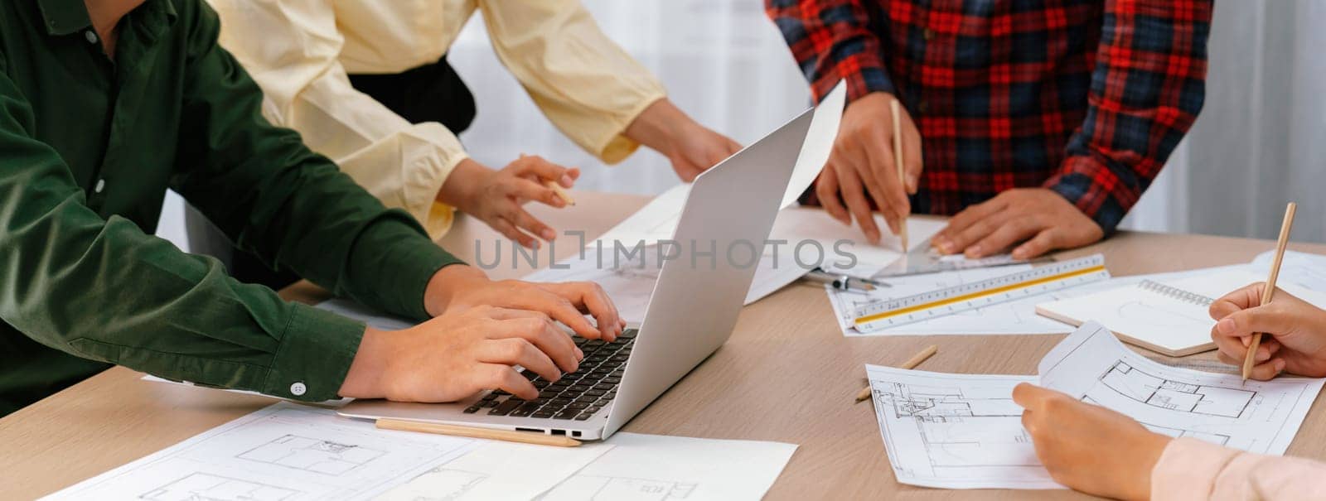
**Question:** Who's farther from the camera here, the wooden pencil seen at (479, 432) or the white ruler seen at (980, 295)? Answer in a sentence.
**Answer:** Seen from the camera, of the wooden pencil seen at (479, 432) and the white ruler seen at (980, 295) the further one is the white ruler.

**Question:** Tell me how long the wooden pencil seen at (479, 432) is, end to end. Report lengths in m. Answer in a sentence.
**Answer:** Along its longest axis, the wooden pencil seen at (479, 432) measures 0.16 m.

**Question:** What size is the silver laptop along its longest edge? Report lengths in m. Answer in a sentence.
**Answer:** In the real world, the longest dimension of the silver laptop is about 0.38 m.

**Question:** please estimate depth for the silver laptop
Report lengths in m. Answer in a sentence.
**Answer:** The silver laptop appears at a camera distance of 1.52 m.

